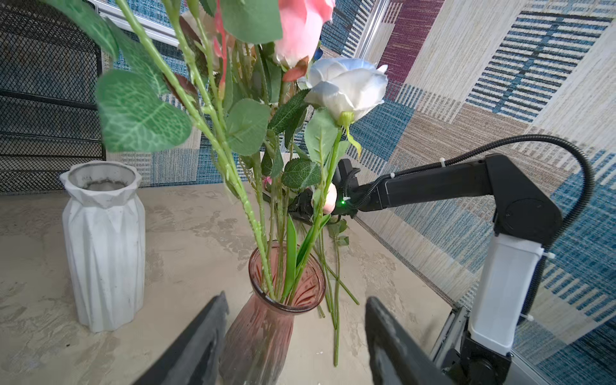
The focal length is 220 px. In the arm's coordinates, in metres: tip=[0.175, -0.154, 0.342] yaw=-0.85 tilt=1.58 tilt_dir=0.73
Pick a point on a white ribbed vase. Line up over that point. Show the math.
White ribbed vase: pixel (103, 246)
Spot straight below the gripper: below the image
Gap right in the image ≈ -0.187 m
Gap up in the image ≈ 0.140 m
Image right, in the arm's axes = (cos(yaw), sin(yaw)) = (cos(-0.85), sin(-0.85)) = (0.660, -0.751)
Image up, in the arm's axes = (-sin(yaw), cos(yaw)) = (0.751, 0.660)
Move = gap right × image right + gap up × image up = -0.187 × (0.660, -0.751) + 0.140 × (0.751, 0.660) = (-0.018, 0.233) m
New position = tip + move = (0.175, -0.154) + (-0.018, 0.233) = (0.157, 0.079) m
Length of the move = √((-0.018)² + 0.233²) = 0.234 m
Already lined up (within 0.02 m)? 0.234 ≥ 0.02, so no
